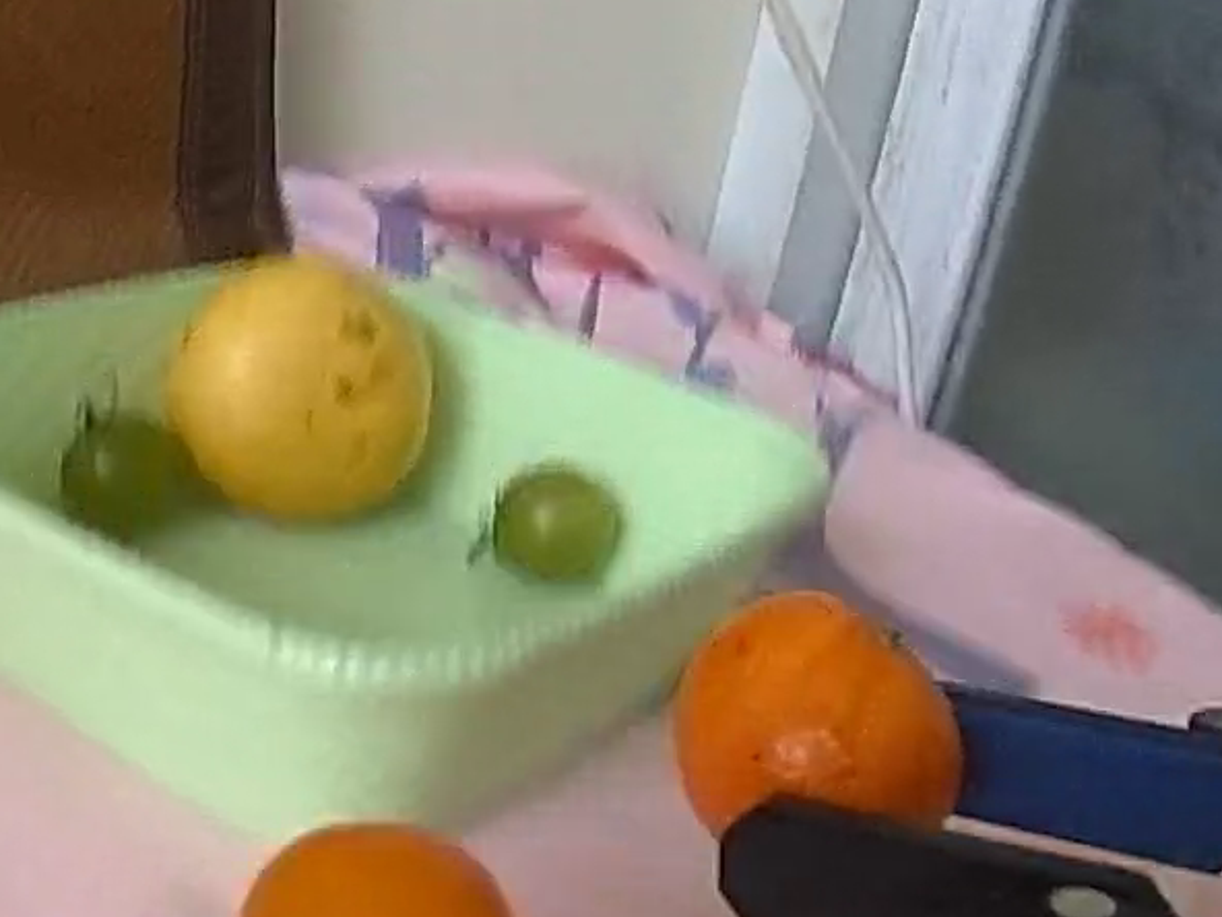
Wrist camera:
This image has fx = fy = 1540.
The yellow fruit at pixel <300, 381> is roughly 0.06 m across.
